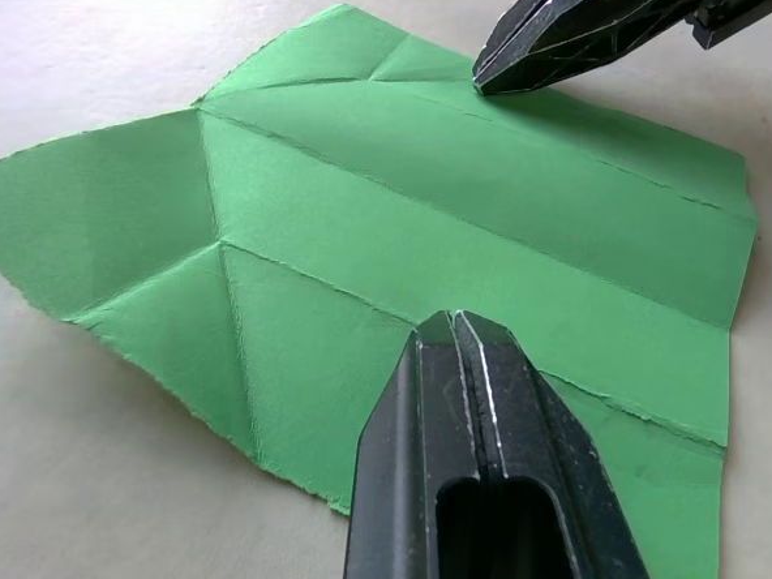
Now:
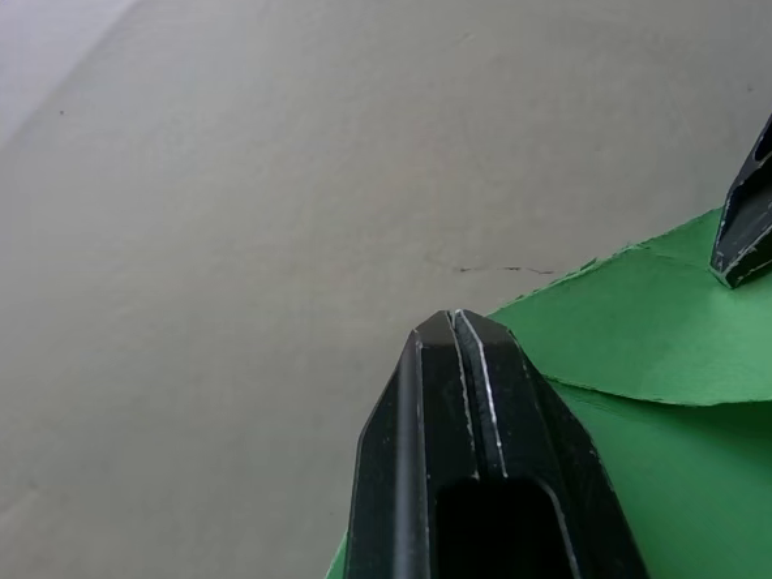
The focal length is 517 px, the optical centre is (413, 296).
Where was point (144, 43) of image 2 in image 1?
out of view
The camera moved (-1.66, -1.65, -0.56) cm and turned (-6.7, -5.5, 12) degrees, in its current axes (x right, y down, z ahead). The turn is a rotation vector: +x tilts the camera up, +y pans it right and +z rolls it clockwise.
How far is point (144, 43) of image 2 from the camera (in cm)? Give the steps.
Same point in image 1: out of view, so can't triangulate
Estimated depth ≈ 16.4 cm
